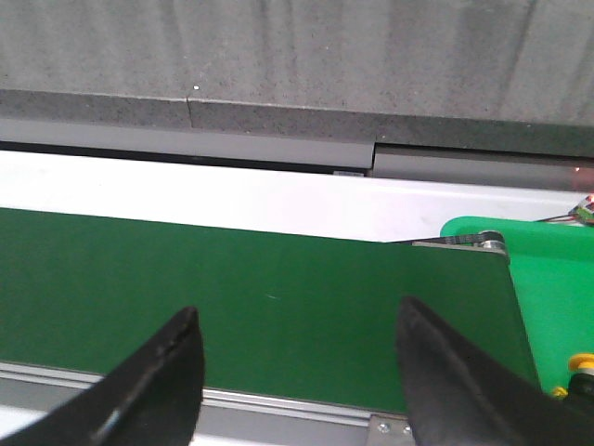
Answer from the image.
Taken left-right from the claw, the green tray seen at 557,280 is located twenty-five centimetres right.
Relative to where the gripper currently aims, the button seen at 582,363 lies twenty-two centimetres right and sixteen centimetres down.
Along where the gripper points, the separation between its tips and the button seen at 582,363 is twenty centimetres.
Moving straight along its axis, the tool tip reaches the level of the green tray seen at 557,280 after thirty centimetres.
